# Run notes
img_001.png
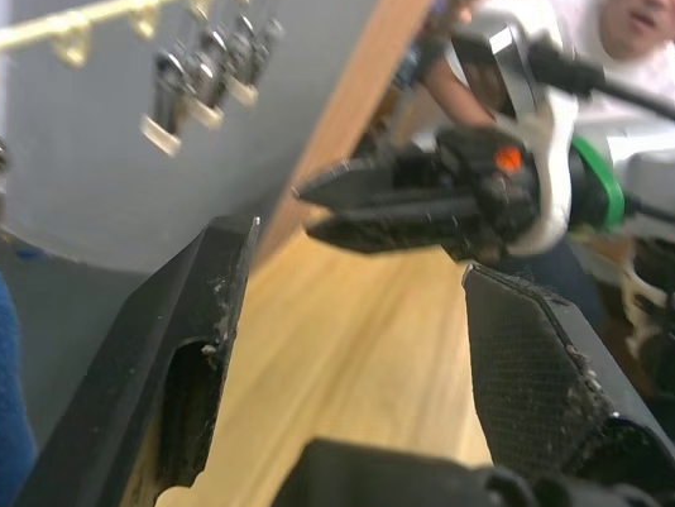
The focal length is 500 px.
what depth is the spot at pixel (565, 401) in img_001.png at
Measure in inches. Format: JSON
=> {"result_in": 2.7}
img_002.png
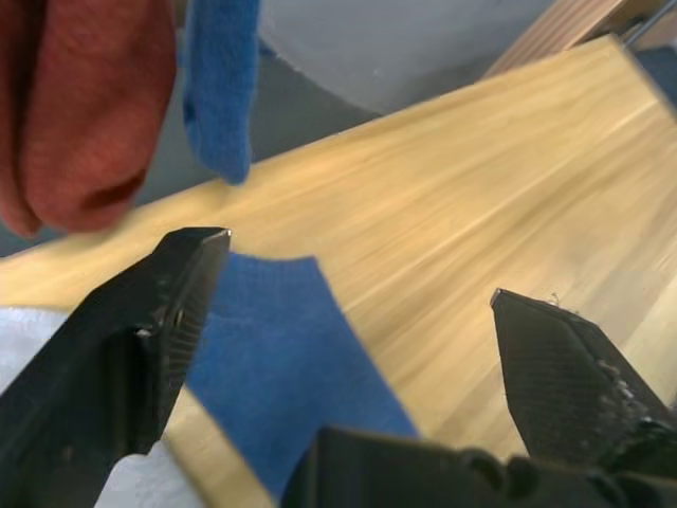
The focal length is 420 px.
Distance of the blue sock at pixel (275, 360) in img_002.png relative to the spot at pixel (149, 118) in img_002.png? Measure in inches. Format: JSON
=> {"result_in": 4.8}
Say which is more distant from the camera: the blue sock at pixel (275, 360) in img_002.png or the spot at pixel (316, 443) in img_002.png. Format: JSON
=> {"result": "blue sock at pixel (275, 360) in img_002.png"}
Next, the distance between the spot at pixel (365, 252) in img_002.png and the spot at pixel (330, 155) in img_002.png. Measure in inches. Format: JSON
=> {"result_in": 2.9}
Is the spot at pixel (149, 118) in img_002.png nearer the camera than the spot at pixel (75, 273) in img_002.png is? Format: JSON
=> {"result": true}
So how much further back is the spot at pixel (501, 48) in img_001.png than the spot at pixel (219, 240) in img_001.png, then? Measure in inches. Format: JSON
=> {"result_in": 4.5}
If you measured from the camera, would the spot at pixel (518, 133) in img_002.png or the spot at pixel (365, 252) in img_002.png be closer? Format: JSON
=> {"result": "spot at pixel (365, 252) in img_002.png"}
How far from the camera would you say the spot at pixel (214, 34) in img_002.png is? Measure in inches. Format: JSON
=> {"result_in": 5.5}
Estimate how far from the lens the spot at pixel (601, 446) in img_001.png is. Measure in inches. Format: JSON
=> {"result_in": 2.5}
